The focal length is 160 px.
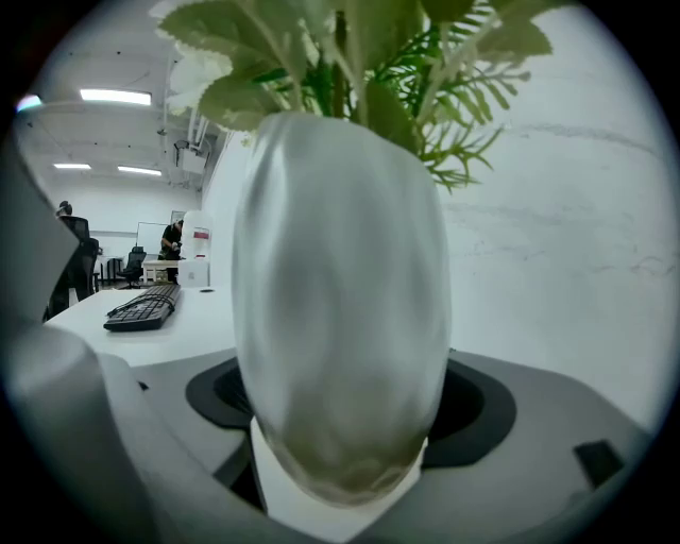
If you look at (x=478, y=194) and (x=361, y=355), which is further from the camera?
(x=478, y=194)

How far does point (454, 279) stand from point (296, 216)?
6.49 inches

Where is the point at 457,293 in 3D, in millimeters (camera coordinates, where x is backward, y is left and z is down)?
(-143, -119, 24)

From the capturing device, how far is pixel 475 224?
0.130m

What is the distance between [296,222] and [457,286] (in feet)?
0.546

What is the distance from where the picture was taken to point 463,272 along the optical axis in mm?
139

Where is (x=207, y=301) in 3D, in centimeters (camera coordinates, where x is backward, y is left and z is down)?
(-49.8, 50.5, 11.6)

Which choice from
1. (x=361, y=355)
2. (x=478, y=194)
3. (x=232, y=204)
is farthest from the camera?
(x=232, y=204)

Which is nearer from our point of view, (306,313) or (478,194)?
(306,313)

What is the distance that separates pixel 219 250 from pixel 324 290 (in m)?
1.271

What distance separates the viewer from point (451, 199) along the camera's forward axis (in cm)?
14.5

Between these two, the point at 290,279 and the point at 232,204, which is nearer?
the point at 290,279

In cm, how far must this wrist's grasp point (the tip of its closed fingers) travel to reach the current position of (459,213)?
17.5

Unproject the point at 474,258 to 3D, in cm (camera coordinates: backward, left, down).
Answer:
(-13.2, -13.2, -1.2)

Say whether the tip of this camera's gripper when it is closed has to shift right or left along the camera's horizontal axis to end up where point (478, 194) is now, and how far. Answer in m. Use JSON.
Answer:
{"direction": "right", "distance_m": 0.147}

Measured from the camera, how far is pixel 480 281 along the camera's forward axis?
5.05 inches

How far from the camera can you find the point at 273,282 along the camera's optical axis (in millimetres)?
47

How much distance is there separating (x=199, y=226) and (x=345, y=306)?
2000mm

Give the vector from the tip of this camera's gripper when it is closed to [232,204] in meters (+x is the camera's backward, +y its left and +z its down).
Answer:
(-0.660, 0.610, -0.426)

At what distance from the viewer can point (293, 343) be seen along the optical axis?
0.046 metres

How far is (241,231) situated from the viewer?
5.4cm

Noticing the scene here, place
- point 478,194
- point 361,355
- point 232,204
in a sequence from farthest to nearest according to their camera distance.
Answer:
point 232,204 → point 478,194 → point 361,355

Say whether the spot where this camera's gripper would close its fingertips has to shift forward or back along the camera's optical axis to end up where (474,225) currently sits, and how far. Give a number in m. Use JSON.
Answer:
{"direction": "forward", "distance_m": 0.025}

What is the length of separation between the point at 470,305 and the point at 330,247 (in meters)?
0.163

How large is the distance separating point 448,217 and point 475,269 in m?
0.061

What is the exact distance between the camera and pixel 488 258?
12.3 centimetres

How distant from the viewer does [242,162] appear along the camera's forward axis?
0.698 m
